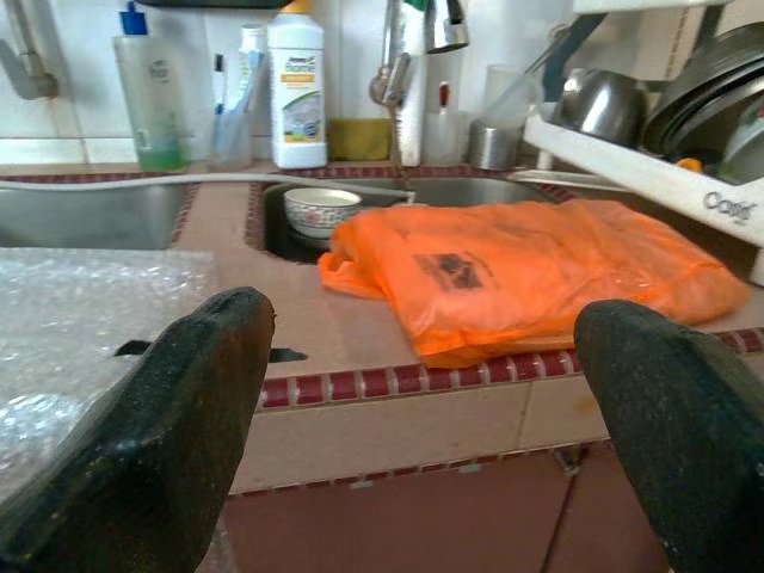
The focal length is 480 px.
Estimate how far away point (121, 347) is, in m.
0.281
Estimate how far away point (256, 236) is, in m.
0.493
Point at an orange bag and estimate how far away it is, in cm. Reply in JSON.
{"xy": [524, 281], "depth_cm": 31.3}
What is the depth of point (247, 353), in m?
0.085
